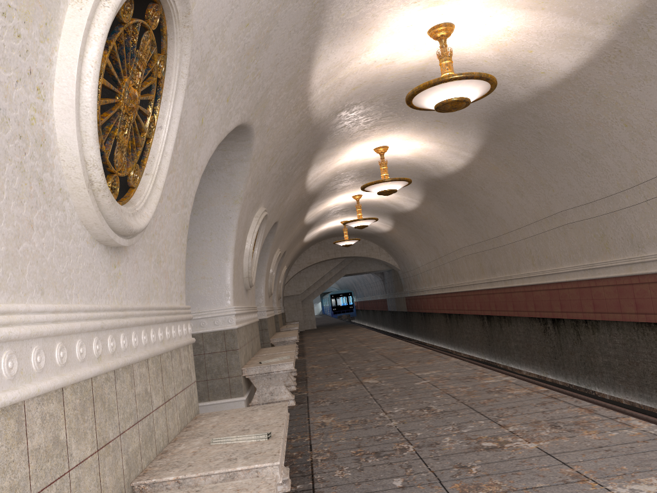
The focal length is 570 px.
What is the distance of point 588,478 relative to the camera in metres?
3.11

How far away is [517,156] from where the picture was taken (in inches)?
383

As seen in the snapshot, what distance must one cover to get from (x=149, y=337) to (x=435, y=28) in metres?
4.94

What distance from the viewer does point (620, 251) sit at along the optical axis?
8430 millimetres

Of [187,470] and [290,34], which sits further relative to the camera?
[290,34]

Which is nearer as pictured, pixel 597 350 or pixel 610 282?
pixel 610 282

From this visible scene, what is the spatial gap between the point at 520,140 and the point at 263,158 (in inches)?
184

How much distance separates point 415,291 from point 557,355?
12.4 meters

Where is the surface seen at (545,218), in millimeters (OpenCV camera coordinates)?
(3975, -512, 10445)

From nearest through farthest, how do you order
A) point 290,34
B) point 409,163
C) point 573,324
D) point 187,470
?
1. point 187,470
2. point 290,34
3. point 573,324
4. point 409,163

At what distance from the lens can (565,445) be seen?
12.3 ft

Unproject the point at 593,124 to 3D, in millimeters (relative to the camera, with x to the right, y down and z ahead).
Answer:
(3516, -1615, 7559)

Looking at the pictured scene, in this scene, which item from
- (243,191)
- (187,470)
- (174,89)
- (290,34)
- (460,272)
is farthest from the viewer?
(460,272)

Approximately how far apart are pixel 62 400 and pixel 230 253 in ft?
16.0

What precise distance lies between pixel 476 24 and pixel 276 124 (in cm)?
251

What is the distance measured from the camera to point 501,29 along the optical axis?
254 inches

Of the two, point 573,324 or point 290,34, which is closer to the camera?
point 290,34

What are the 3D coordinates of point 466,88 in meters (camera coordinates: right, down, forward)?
(1.46, -1.67, 6.04)

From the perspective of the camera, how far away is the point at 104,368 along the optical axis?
211cm

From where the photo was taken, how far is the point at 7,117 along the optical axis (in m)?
1.54

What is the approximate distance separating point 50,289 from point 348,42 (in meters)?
4.75

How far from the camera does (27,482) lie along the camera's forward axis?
151 centimetres

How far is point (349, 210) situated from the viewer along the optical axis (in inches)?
724
